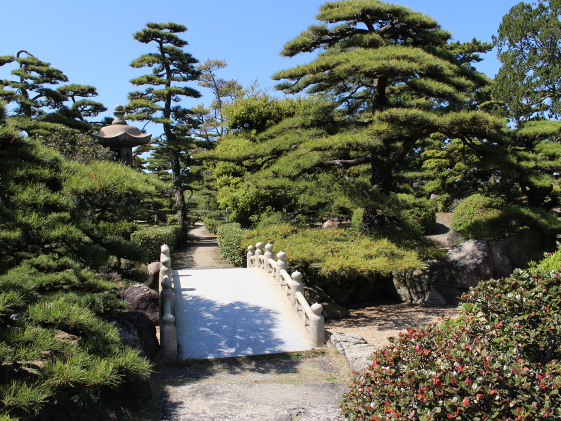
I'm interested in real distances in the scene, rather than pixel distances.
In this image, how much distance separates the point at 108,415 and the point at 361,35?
8.47 metres

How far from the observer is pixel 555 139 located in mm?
10659

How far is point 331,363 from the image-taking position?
5416 mm

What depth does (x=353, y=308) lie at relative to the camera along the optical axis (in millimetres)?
8892

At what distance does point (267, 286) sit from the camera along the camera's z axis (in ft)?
25.9

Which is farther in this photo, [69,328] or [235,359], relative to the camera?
[235,359]

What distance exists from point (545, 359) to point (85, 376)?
2.99 m

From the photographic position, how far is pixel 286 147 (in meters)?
9.03

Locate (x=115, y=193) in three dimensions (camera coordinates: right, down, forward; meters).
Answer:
(-1.41, -0.15, 3.53)

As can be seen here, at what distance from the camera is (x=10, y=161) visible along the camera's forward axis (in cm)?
333

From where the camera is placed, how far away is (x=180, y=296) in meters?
7.32

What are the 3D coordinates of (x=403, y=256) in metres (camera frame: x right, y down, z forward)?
(2.21, 0.83, 7.66)

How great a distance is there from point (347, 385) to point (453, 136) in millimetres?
5947

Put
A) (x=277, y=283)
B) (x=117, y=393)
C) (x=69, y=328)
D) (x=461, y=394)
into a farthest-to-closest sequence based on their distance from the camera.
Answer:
(x=277, y=283), (x=117, y=393), (x=69, y=328), (x=461, y=394)

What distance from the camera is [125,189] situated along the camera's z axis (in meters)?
3.52

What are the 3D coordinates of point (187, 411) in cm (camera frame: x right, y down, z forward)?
(-89, 192, 400)

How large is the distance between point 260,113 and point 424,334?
12555mm

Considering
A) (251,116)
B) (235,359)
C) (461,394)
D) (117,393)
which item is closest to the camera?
(461,394)

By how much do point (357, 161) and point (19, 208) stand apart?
6709 millimetres

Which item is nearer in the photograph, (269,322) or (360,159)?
(269,322)

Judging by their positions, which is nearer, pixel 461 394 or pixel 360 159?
pixel 461 394

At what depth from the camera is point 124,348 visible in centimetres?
348

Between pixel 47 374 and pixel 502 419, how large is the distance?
9.32 ft
